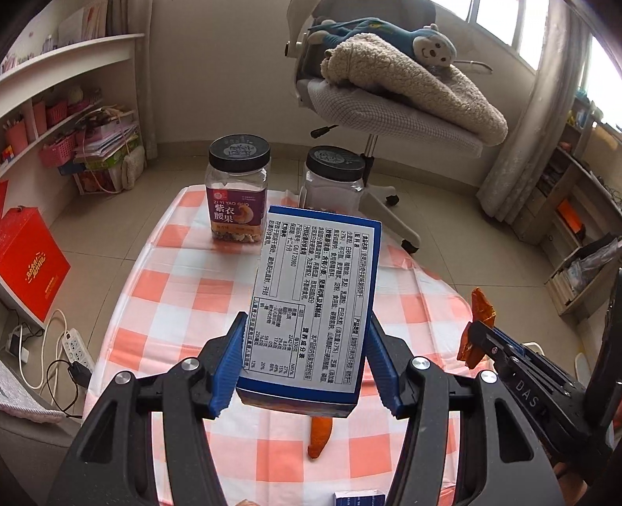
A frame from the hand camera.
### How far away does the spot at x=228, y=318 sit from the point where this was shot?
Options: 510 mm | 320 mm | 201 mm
320 mm

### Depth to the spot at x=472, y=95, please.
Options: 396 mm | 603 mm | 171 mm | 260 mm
396 mm

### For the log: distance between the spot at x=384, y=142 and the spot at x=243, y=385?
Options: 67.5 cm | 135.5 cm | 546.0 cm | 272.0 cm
135.5 cm

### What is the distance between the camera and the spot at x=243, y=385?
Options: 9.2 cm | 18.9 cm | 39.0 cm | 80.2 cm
9.2 cm

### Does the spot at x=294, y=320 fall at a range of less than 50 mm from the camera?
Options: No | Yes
No

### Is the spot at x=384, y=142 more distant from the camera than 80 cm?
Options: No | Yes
Yes

